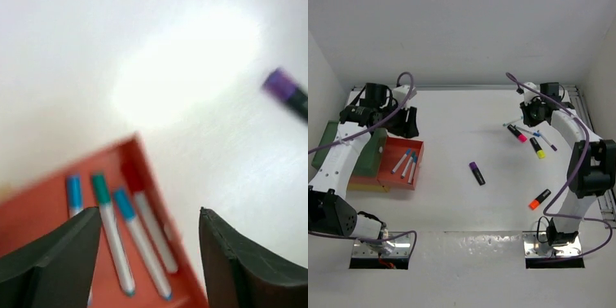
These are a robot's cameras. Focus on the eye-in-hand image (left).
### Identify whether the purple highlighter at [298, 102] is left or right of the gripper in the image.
Right.

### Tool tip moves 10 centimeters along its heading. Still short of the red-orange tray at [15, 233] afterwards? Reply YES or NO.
NO.

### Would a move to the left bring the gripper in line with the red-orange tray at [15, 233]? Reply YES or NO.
YES.

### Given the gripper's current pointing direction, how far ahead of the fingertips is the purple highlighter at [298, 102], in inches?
9.1 inches.

